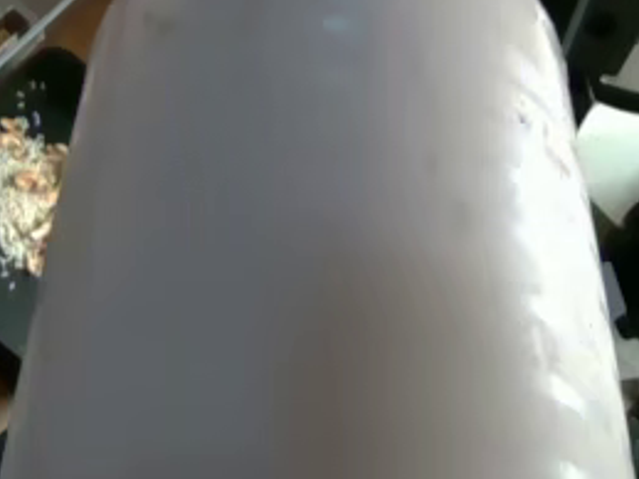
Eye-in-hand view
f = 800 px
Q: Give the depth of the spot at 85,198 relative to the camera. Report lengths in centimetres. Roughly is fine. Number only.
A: 8
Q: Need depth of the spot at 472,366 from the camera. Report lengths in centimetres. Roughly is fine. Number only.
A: 7
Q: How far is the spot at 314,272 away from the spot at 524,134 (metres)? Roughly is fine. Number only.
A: 0.03
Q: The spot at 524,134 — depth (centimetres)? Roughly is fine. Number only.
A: 9
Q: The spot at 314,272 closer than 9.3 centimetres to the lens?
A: Yes
